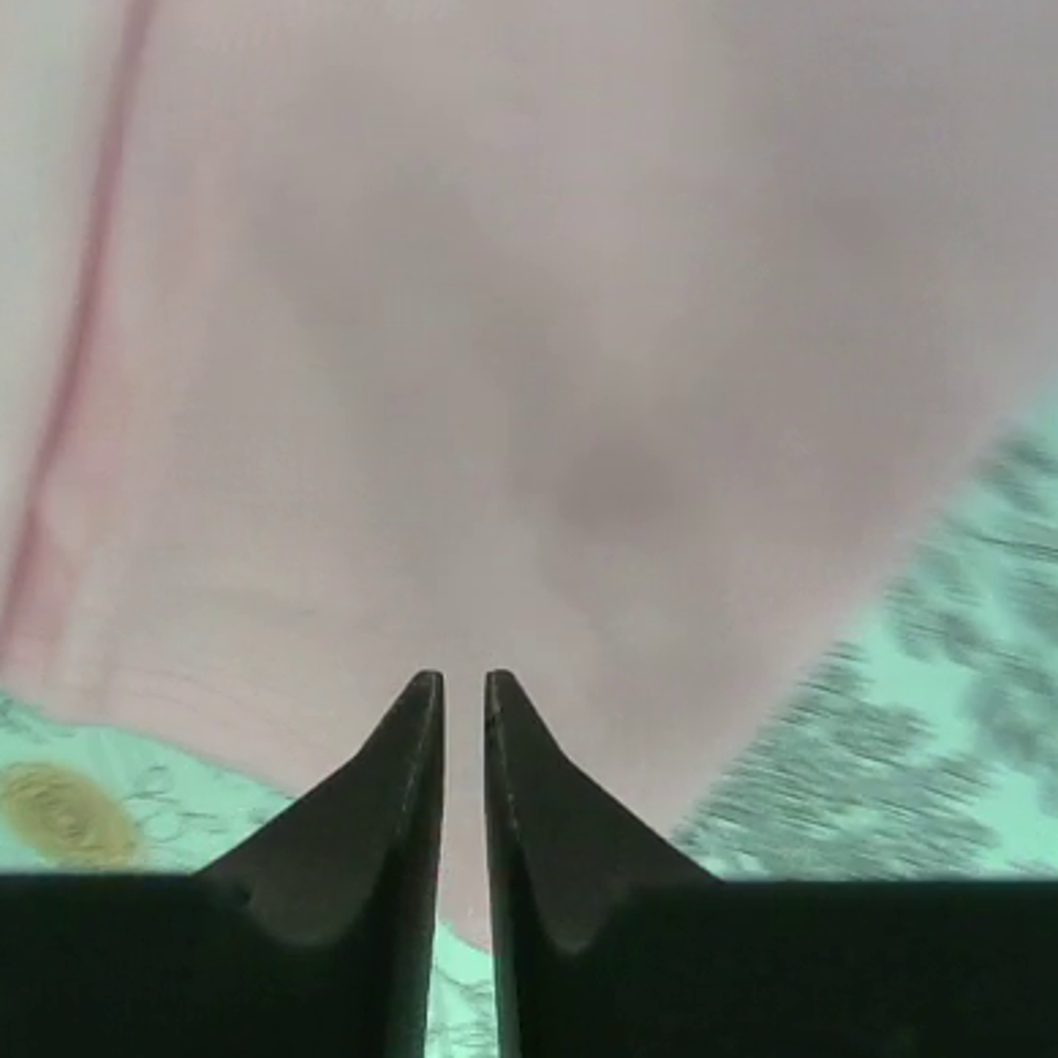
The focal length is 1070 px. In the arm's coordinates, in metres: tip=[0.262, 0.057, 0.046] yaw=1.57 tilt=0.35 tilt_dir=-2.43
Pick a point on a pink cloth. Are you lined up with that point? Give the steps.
Pink cloth: at (232, 311)
Going straight down, the gripper lands at: (518, 536)
Offset right in the image ≈ -0.047 m
Offset up in the image ≈ 0.037 m
Image right, in the arm's axes = (cos(yaw), sin(yaw)) = (cos(1.57), sin(1.57)) = (0.001, 1.000)
Image up, in the arm's axes = (-sin(yaw), cos(yaw)) = (-1.000, 0.001)
Move = offset right * image right + offset up * image up = -0.047 * (0.001, 1.000) + 0.037 * (-1.000, 0.001) = (-0.037, -0.047) m
Target = tip + move = (0.262, 0.057) + (-0.037, -0.047) = (0.225, 0.010) m
Distance to move = sqrt((-0.037)^2 + (-0.047)^2) = 0.060 m
Lined up (within 0.02 m)? 0.060 >= 0.02, so no
